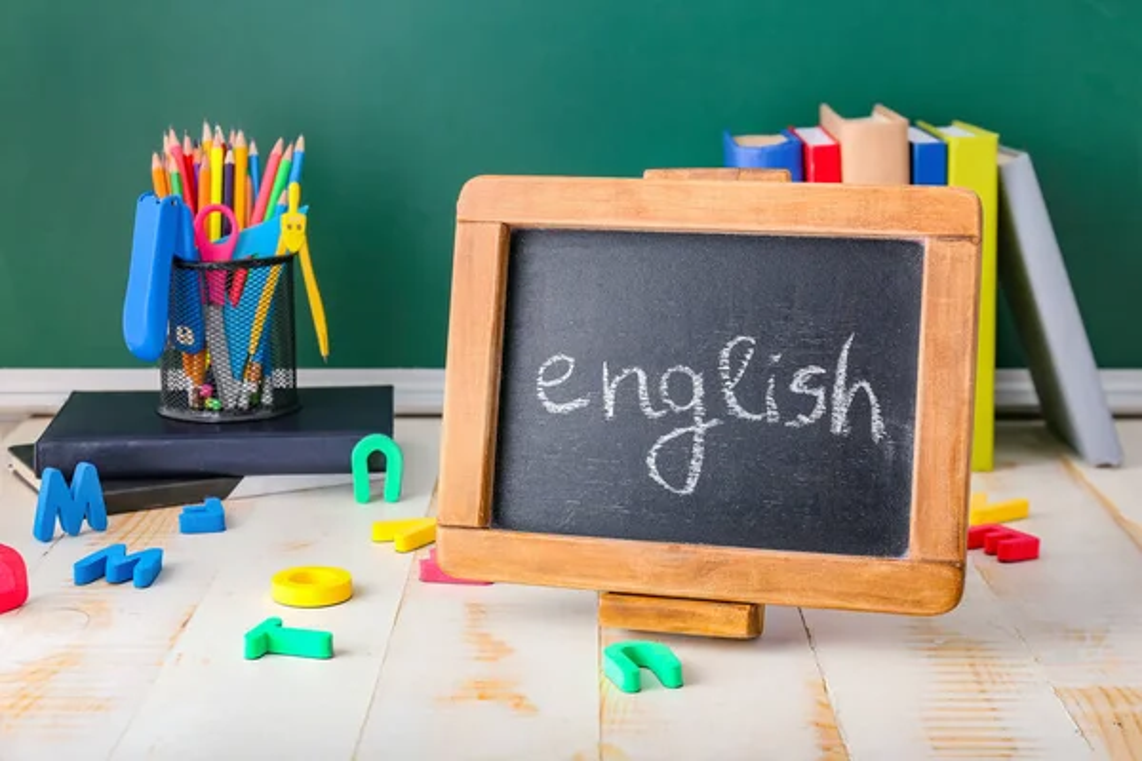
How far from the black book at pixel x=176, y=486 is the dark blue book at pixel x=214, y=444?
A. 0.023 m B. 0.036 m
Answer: B. 0.036 m
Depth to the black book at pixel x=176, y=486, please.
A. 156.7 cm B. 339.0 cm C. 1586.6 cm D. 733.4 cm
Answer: A. 156.7 cm
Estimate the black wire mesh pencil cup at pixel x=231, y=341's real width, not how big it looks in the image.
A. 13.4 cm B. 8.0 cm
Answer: B. 8.0 cm
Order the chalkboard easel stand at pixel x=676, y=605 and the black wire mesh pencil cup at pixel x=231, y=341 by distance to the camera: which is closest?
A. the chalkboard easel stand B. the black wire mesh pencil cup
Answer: A. the chalkboard easel stand
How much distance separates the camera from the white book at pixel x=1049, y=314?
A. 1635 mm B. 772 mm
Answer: A. 1635 mm
